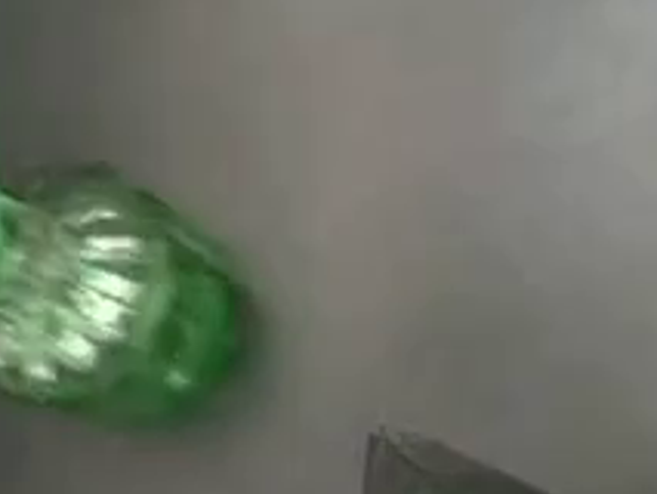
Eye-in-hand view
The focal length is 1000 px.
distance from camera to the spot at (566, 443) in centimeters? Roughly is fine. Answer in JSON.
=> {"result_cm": 24}
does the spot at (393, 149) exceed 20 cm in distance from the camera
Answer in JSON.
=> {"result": true}
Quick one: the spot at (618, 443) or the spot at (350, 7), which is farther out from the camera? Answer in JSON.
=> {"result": "spot at (350, 7)"}
